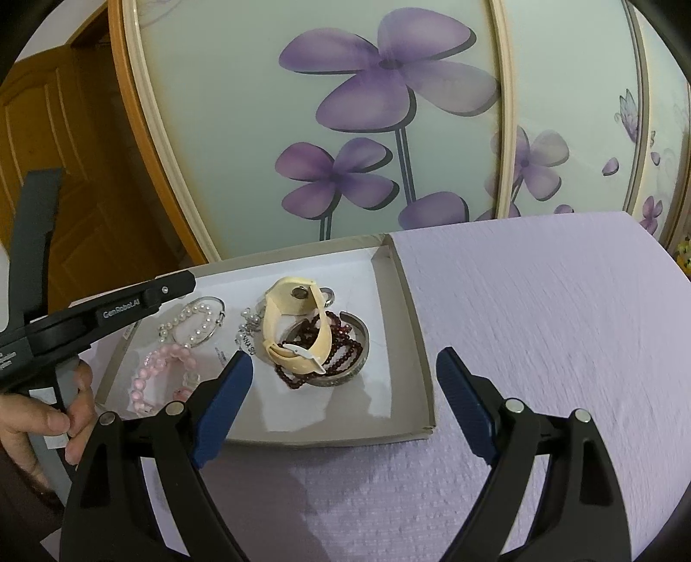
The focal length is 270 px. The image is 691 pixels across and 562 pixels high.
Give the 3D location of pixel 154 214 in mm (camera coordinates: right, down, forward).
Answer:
(-1423, -494, 1580)

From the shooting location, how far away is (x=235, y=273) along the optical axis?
282mm

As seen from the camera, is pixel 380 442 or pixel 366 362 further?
pixel 366 362

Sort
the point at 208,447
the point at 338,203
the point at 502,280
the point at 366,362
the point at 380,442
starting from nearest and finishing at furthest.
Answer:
the point at 208,447, the point at 380,442, the point at 366,362, the point at 502,280, the point at 338,203

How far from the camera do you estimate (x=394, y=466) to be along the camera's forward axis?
12.8 centimetres

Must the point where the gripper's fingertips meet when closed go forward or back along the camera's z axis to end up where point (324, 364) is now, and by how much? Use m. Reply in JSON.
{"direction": "forward", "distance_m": 0.060}

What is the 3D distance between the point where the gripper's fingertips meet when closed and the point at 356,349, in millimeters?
69

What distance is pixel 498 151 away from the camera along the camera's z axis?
524 mm

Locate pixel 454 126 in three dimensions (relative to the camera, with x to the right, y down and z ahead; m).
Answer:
(0.249, -0.349, 0.493)

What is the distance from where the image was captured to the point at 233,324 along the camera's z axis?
23.7 cm

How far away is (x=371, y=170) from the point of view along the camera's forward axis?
1.872ft

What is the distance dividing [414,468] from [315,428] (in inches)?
2.70

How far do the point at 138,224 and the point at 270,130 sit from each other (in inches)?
59.90

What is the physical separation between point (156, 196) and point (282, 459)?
218.5 cm

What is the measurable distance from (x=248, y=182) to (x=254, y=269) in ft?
1.27

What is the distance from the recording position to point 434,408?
0.12m

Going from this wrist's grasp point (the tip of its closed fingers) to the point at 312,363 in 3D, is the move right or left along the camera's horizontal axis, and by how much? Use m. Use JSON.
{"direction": "left", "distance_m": 0.022}

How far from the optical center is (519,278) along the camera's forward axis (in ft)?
0.71

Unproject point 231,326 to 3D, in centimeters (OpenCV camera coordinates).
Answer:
(-10.8, 4.3, 23.5)

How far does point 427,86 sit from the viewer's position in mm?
435

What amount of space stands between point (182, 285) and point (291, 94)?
47.0 centimetres

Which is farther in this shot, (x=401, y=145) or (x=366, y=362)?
(x=401, y=145)

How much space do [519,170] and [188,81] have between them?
86.8 cm

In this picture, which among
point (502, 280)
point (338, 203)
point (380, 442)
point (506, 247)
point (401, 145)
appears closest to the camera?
point (380, 442)

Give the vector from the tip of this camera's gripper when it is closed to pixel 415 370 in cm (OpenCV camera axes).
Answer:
(4.7, 2.4, 4.0)

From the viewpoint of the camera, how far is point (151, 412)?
16.8 centimetres

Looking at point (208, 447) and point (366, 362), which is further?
point (366, 362)
